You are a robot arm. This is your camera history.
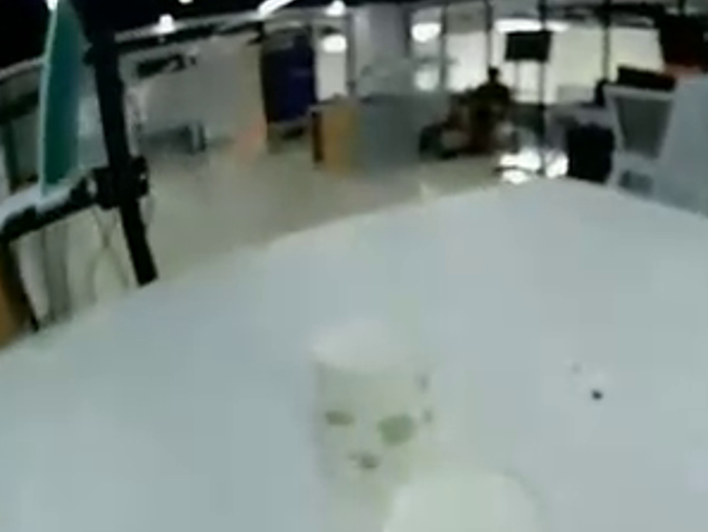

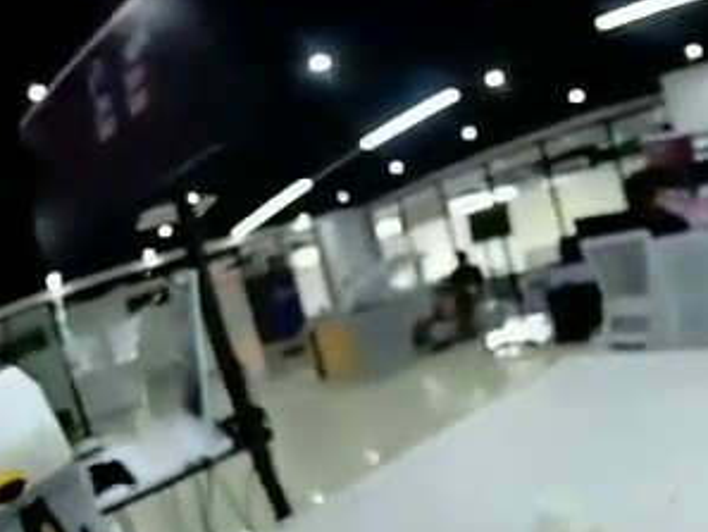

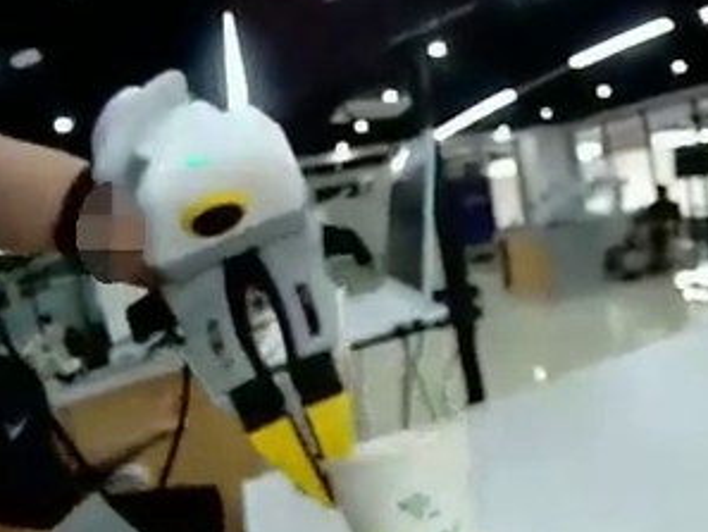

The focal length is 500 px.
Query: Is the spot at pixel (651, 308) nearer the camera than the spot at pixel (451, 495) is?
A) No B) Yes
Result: A)
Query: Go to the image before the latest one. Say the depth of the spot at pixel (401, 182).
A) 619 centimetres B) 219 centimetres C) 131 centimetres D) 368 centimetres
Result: A)
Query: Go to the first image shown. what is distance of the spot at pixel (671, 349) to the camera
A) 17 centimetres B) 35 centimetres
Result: B)
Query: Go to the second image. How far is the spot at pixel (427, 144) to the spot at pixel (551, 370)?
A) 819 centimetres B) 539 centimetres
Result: B)
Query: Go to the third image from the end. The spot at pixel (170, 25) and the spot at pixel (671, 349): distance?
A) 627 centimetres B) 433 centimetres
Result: A)
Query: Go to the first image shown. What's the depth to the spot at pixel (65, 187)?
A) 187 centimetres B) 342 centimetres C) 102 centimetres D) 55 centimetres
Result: D)
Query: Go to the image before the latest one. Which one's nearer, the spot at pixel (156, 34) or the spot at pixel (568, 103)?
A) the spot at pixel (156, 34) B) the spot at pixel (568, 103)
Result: A)
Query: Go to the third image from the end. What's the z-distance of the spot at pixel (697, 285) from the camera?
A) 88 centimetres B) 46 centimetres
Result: B)
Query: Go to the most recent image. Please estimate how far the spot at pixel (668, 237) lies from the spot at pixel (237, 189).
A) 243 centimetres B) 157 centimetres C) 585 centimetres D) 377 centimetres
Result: C)
